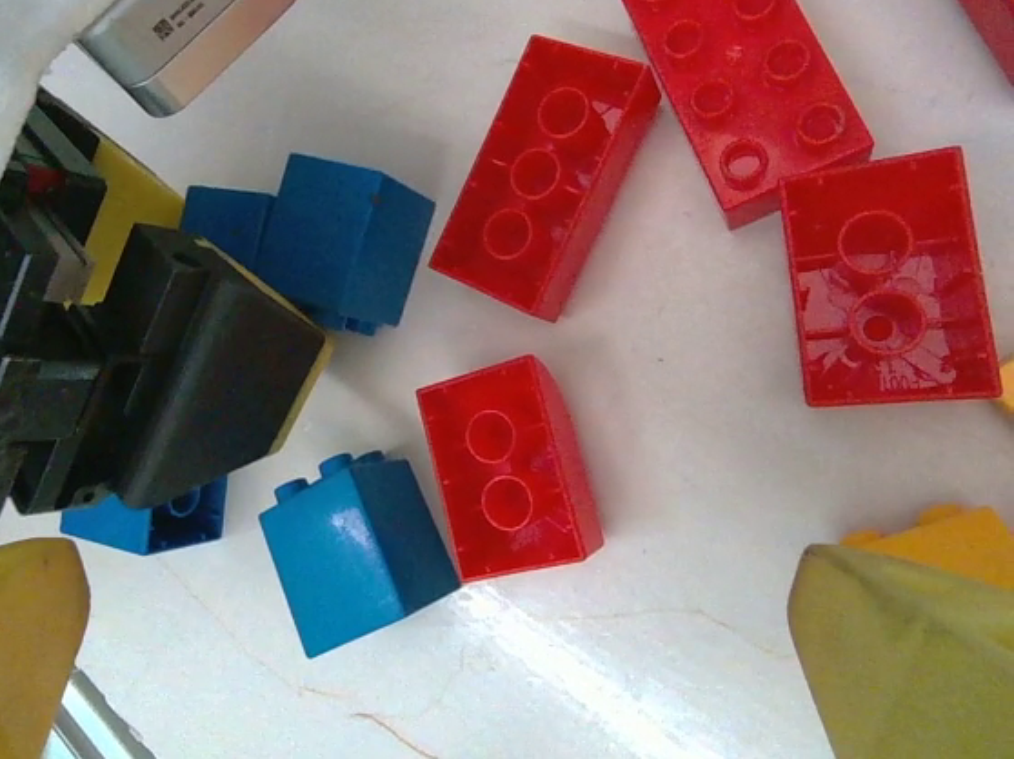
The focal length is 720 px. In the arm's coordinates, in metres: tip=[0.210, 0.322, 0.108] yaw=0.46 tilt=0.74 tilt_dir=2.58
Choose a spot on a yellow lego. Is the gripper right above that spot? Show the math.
Yellow lego: pixel (967, 542)
Going straight down, the gripper lands at: (582, 516)
Offset right in the picture ≈ 0.072 m
Offset up in the picture ≈ -0.002 m
Picture right, in the arm's axes = (cos(yaw), sin(yaw)) = (cos(0.46), sin(0.46)) = (0.896, 0.444)
Picture up, in the arm's axes = (-sin(yaw), cos(yaw)) = (-0.444, 0.896)
Move = offset right × picture right + offset up × picture up = 0.072 × (0.896, 0.444) + (-0.002) × (-0.444, 0.896) = (0.065, 0.030) m
Goal = tip + move = (0.210, 0.322) + (0.065, 0.030) = (0.275, 0.352) m
Distance to move = √(0.065² + 0.030²) = 0.072 m
Lined up (within 0.02 m)? 0.072 ≥ 0.02, so no
